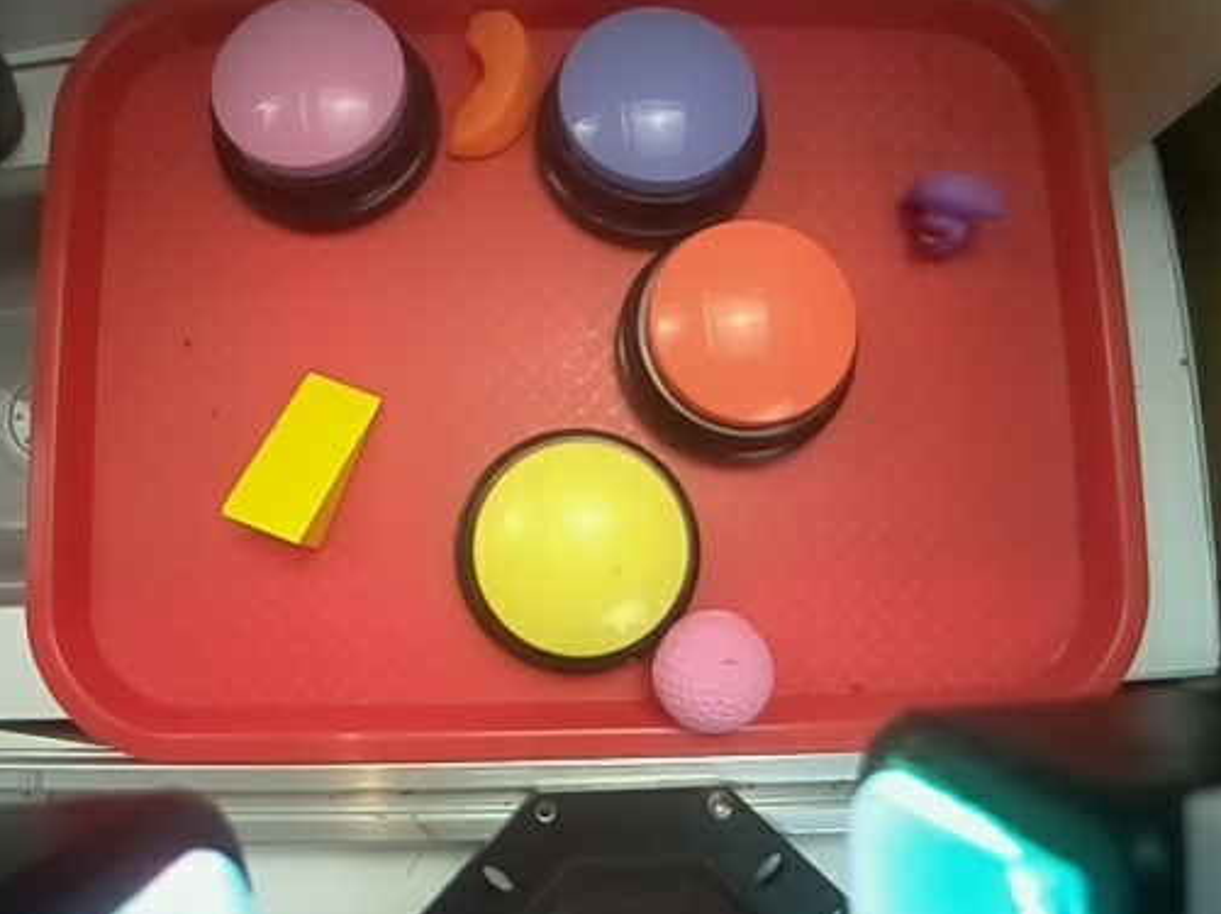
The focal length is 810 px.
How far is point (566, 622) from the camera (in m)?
0.264
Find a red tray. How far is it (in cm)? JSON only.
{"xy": [995, 566], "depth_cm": 29.7}
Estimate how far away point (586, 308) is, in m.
0.303
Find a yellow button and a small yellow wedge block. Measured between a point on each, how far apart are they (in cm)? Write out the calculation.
Yellow button: pixel (578, 547), depth ≈ 26.4 cm
Small yellow wedge block: pixel (305, 459), depth ≈ 28.2 cm
Gap in the image plane ≈ 10.1 cm
Depth gap = 28.2 − 26.4 = 1.8 cm
Straight-line distance = √(gap in the image plane² + depth gap²) = √(10.1² + 1.8²) = 10.3 cm
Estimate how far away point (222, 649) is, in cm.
29.1
